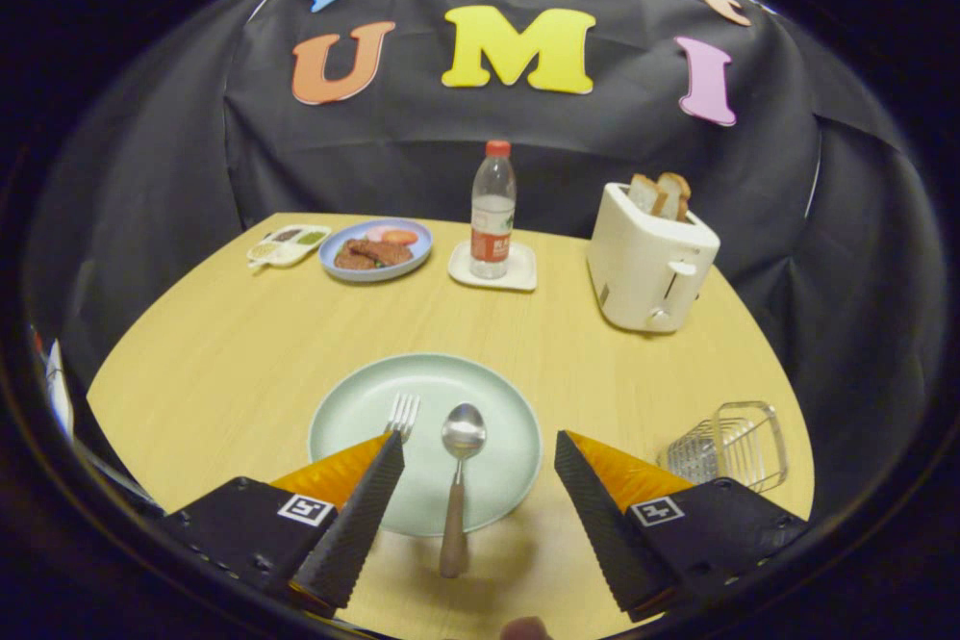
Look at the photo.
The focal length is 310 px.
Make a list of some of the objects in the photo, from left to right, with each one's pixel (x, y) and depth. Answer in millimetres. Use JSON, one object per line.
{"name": "blue plate", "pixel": [327, 251], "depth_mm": 481}
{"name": "brown meat piece", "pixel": [346, 257], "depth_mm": 471}
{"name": "brown meat piece", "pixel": [389, 254], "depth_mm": 476}
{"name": "silver fork", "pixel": [402, 418], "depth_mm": 262}
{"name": "silver spoon", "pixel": [464, 430], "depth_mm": 249}
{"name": "plastic bottle", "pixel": [494, 188], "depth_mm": 382}
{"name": "light green plate", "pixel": [497, 478], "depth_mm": 215}
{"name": "white square plate", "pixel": [520, 274], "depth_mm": 488}
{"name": "white toaster", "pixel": [646, 271], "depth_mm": 334}
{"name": "bread slice", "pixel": [648, 196], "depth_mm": 359}
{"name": "bread slice", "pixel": [677, 189], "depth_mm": 340}

